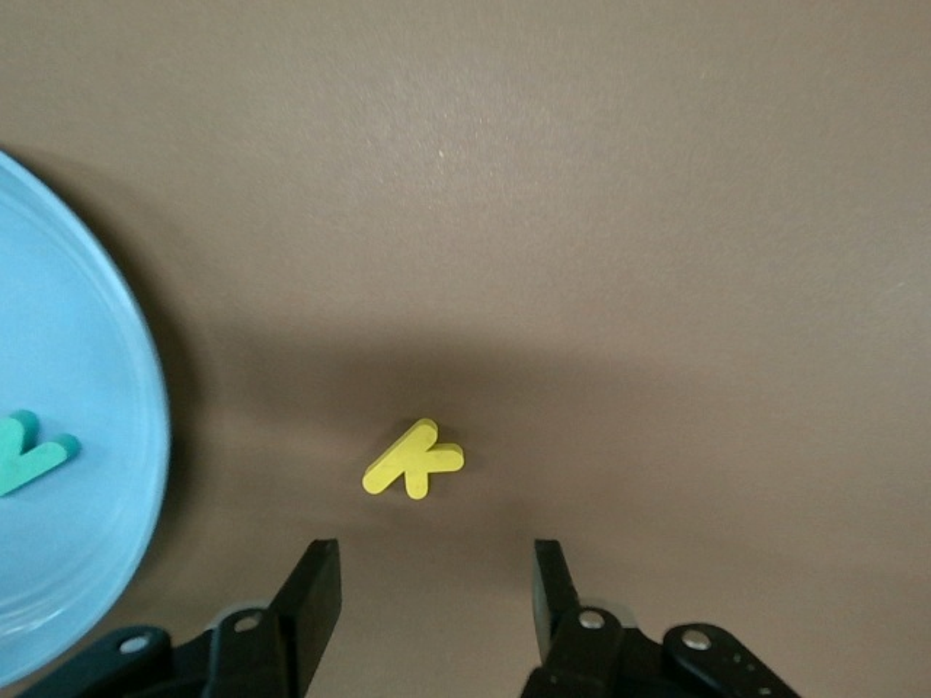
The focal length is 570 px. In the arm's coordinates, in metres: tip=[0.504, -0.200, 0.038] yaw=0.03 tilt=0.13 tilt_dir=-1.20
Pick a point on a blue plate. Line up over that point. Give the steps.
Blue plate: pixel (79, 359)
Spot straight below the gripper: (436, 495)
Gap right in the image ~ -0.119 m
Gap up in the image ~ 0.057 m
Image right, in the arm's axes = (cos(yaw), sin(yaw)) = (cos(0.03), sin(0.03)) = (1.000, 0.030)
Image up, in the arm's axes = (-sin(yaw), cos(yaw)) = (-0.030, 1.000)
Move = gap right * image right + gap up * image up = -0.119 * (1.000, 0.030) + 0.057 * (-0.030, 1.000) = (-0.121, 0.053) m
Goal = tip + move = (0.504, -0.200) + (-0.121, 0.053) = (0.383, -0.147) m
Length of the move = sqrt((-0.121)**2 + 0.053**2) = 0.132 m
Already lined up (within 0.02 m)? 0.132 >= 0.02, so no
